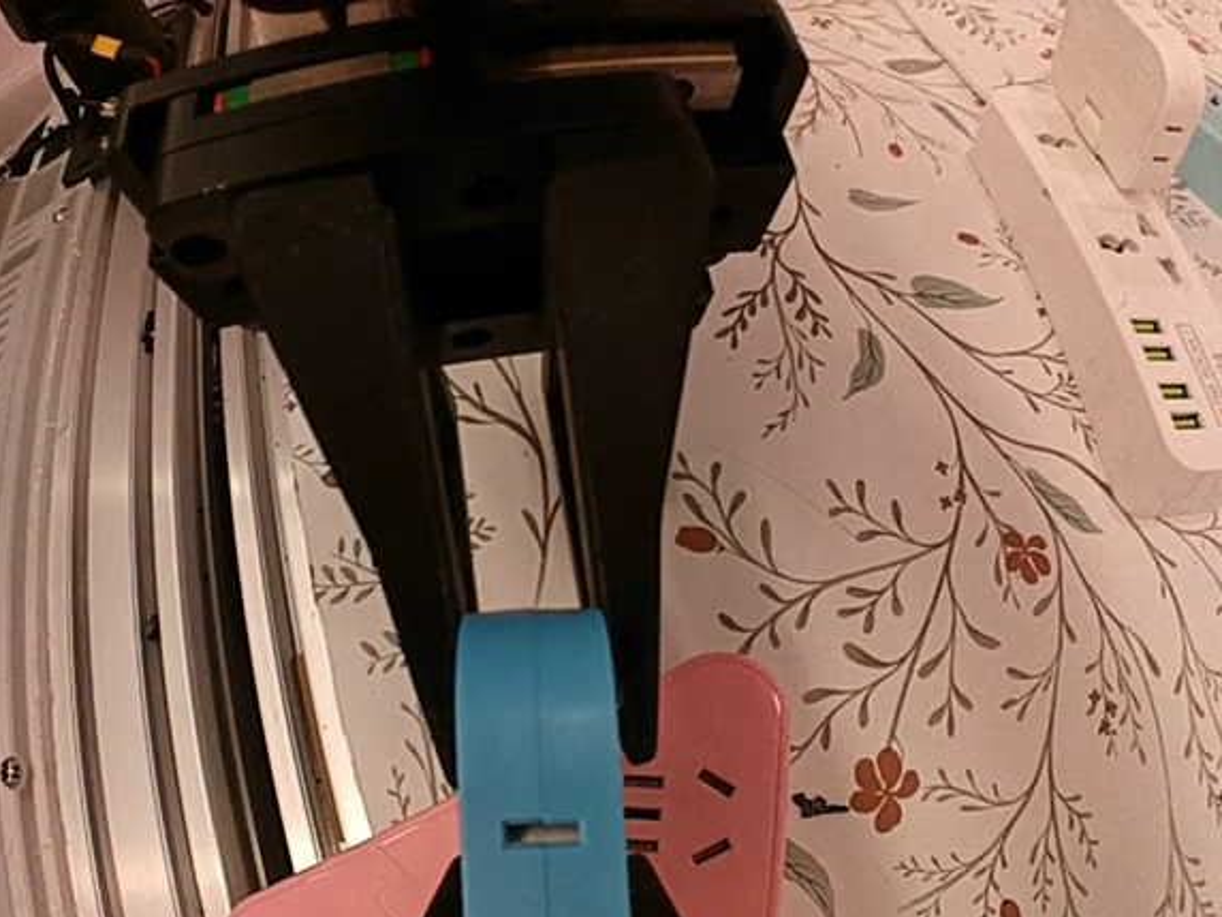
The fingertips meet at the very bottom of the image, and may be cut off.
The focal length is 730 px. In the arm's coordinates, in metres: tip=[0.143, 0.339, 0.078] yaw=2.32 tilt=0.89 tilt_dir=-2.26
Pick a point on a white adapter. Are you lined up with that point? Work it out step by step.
White adapter: pixel (1109, 75)
Going straight down, the gripper lands at: (550, 885)
Error right in the picture ~ 0.188 m
Error up in the picture ~ 0.194 m
Picture right, in the arm's axes = (cos(yaw), sin(yaw)) = (cos(2.32), sin(2.32)) = (-0.681, 0.732)
Picture up, in the arm's axes = (-sin(yaw), cos(yaw)) = (-0.732, -0.681)
Move = error right * picture right + error up * picture up = 0.188 * (-0.681, 0.732) + 0.194 * (-0.732, -0.681) = (-0.270, 0.006) m
Goal = tip + move = (0.143, 0.339) + (-0.270, 0.006) = (-0.127, 0.345) m
Distance to move = sqrt((-0.270)**2 + 0.006**2) = 0.270 m
Lined up (within 0.02 m)? 0.270 >= 0.02, so no
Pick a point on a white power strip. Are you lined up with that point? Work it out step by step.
White power strip: pixel (1124, 293)
Going straight down, the gripper lands at: (550, 885)
Error right in the picture ~ 0.167 m
Error up in the picture ~ 0.128 m
Picture right, in the arm's axes = (cos(yaw), sin(yaw)) = (cos(2.32), sin(2.32)) = (-0.681, 0.732)
Picture up, in the arm's axes = (-sin(yaw), cos(yaw)) = (-0.732, -0.681)
Move = error right * picture right + error up * picture up = 0.167 * (-0.681, 0.732) + 0.128 * (-0.732, -0.681) = (-0.207, 0.035) m
Goal = tip + move = (0.143, 0.339) + (-0.207, 0.035) = (-0.064, 0.374) m
Distance to move = sqrt((-0.207)**2 + 0.035**2) = 0.210 m
Lined up (within 0.02 m)? 0.210 >= 0.02, so no
